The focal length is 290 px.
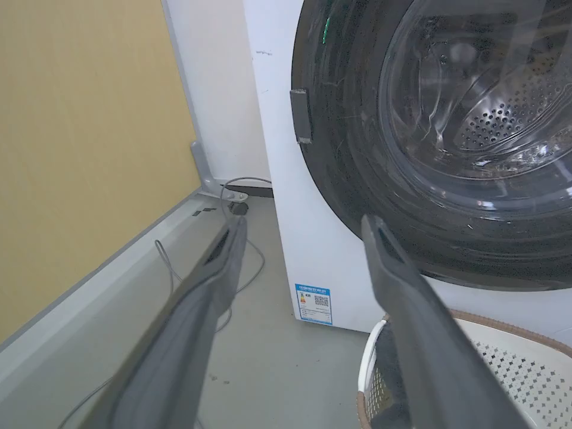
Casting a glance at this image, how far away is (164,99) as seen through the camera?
3.024ft

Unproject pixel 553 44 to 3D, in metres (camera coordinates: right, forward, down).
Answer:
(0.282, 0.267, -0.180)

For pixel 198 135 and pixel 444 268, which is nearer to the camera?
pixel 444 268

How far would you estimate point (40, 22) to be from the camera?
23.51 inches

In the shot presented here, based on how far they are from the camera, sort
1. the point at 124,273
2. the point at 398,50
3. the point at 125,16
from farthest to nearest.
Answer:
the point at 124,273
the point at 125,16
the point at 398,50

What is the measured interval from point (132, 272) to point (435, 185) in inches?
33.99

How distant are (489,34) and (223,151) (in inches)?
36.90

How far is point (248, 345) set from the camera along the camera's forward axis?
2.075 feet

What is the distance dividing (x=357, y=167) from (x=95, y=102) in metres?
0.705

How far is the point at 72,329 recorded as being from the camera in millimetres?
748

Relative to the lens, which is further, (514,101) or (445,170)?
(445,170)

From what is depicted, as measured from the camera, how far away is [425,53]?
0.310 meters

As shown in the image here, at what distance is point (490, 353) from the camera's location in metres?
0.434

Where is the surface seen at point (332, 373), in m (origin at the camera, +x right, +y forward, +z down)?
(0.088, 0.550, 0.302)

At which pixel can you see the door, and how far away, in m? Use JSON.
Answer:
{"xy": [348, 179], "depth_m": 0.365}

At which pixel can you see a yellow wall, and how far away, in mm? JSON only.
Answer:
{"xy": [50, 149], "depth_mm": 668}

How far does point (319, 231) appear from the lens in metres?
0.464

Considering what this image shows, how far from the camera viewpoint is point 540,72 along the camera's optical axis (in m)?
0.287

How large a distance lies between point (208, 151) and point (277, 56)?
0.839m
